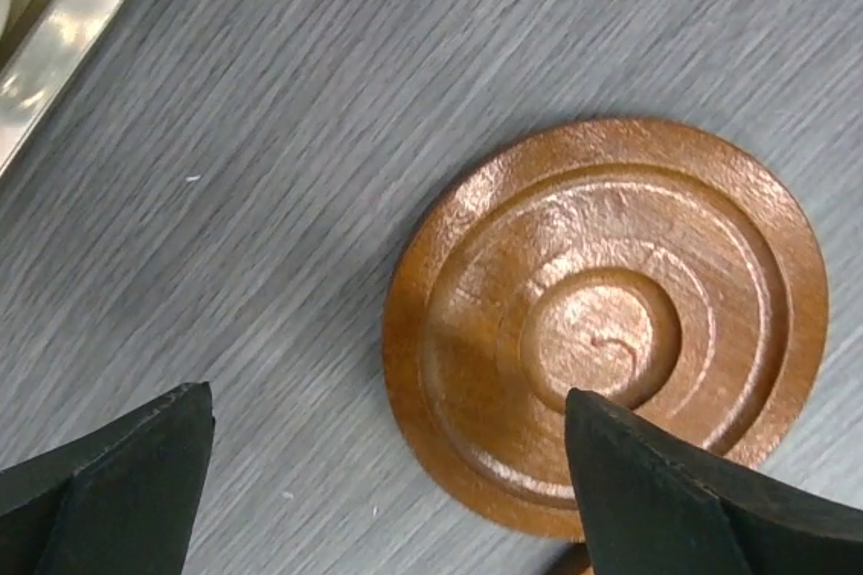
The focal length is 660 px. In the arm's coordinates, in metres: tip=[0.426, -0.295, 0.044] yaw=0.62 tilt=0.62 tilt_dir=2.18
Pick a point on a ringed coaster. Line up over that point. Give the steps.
Ringed coaster: at (610, 272)
Spot straight below the gripper: (386, 377)
Error right in the picture ≈ 0.054 m
Error up in the picture ≈ 0.026 m
Picture right, in the arm's axes = (cos(yaw), sin(yaw)) = (cos(0.62), sin(0.62)) = (0.814, 0.581)
Picture up, in the arm's axes = (-sin(yaw), cos(yaw)) = (-0.581, 0.814)
Move = error right × picture right + error up × picture up = 0.054 × (0.814, 0.581) + 0.026 × (-0.581, 0.814) = (0.029, 0.053) m
New position = tip + move = (0.426, -0.295) + (0.029, 0.053) = (0.455, -0.242) m
Distance to move = √(0.029² + 0.053²) = 0.060 m
Lined up already (within 0.02 m)? 0.060 ≥ 0.02, so no
